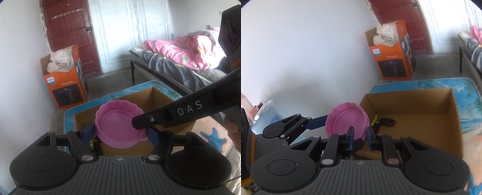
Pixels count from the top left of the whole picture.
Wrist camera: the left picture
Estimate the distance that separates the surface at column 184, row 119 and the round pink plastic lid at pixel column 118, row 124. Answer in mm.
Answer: Around 94 millimetres.
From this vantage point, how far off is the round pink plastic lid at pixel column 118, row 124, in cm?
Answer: I'd say 15.2 centimetres.
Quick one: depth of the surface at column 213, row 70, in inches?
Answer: It's about 18.0 inches away.
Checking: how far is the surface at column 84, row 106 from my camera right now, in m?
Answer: Looks like 0.535 metres.
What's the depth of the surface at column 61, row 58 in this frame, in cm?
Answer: Roughly 111.0 centimetres.
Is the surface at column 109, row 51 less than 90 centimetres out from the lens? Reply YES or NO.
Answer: NO
